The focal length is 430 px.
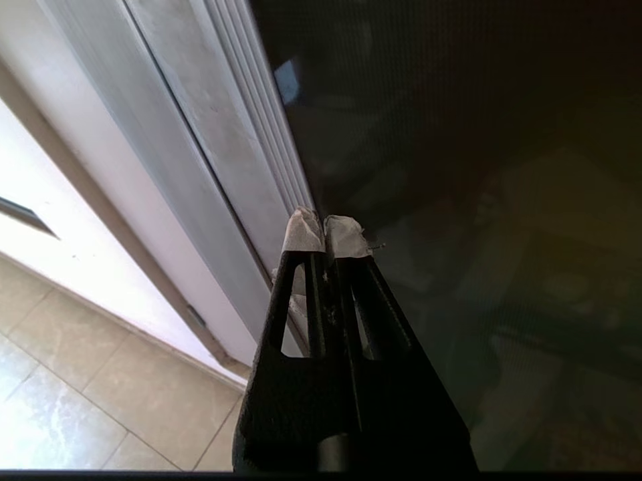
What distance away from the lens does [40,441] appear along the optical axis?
1.456 meters

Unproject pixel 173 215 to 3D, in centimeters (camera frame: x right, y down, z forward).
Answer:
(-23.8, -4.0, 67.8)

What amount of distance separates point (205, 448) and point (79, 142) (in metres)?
1.111

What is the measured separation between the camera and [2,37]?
1.698 feet

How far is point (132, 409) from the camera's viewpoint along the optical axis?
1509 millimetres

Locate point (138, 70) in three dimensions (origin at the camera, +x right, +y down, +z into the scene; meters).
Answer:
(-0.186, -0.174, 0.425)

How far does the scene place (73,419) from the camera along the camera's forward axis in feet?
4.917

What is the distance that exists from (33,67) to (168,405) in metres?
1.272

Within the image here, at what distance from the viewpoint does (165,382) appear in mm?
1549

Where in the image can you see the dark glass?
[491,200]

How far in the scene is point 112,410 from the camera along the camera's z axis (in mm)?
1513

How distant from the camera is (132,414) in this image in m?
1.499

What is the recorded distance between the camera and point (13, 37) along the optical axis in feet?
1.661

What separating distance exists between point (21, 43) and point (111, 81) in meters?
0.154
